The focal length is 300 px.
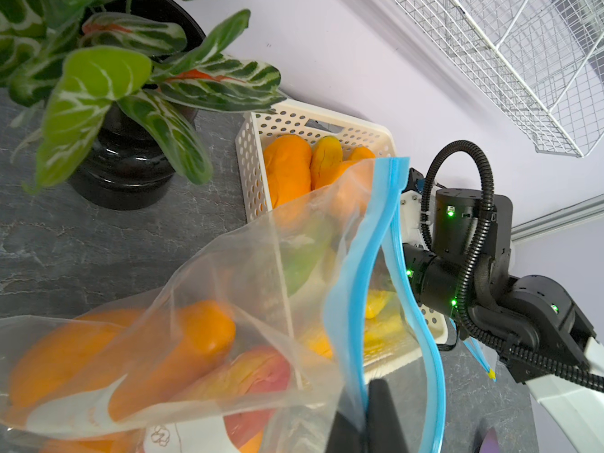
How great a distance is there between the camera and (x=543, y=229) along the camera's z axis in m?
0.73

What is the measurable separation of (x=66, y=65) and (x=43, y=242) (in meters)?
0.28

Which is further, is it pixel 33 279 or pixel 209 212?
pixel 209 212

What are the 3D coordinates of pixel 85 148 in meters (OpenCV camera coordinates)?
(-0.088, -0.030, 0.146)

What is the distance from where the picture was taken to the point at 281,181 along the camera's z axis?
0.41 metres

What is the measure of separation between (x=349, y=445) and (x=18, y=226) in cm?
35.9

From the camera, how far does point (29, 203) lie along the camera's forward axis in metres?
0.33

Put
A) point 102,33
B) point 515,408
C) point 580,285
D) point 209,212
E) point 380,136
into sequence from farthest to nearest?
point 580,285 > point 515,408 > point 380,136 > point 209,212 > point 102,33

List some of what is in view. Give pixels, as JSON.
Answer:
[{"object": "clear zip-top bag", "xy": [247, 278]}]

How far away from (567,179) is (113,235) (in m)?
0.85

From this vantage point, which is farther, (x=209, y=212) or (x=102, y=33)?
(x=209, y=212)

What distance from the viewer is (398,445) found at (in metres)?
0.07

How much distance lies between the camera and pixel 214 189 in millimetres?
418

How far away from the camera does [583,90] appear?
435 millimetres

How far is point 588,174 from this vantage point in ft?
1.93

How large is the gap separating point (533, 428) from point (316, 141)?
0.73 metres

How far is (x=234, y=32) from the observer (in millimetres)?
142

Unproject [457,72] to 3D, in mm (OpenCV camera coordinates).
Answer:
(258, -240, 464)
